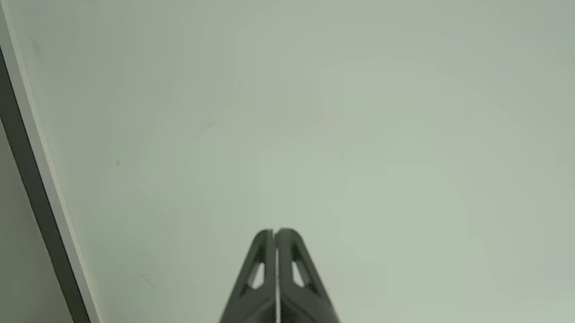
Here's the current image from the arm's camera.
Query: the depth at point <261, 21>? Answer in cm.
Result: About 58.3cm.
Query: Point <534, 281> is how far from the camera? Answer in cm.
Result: Roughly 75.5cm from the viewpoint.
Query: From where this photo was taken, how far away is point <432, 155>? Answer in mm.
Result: Estimated at 660mm.
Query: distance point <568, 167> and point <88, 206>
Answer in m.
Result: I get 0.902m.
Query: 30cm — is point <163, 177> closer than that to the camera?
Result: No
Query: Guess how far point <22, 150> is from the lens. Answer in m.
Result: It's 0.642m away.
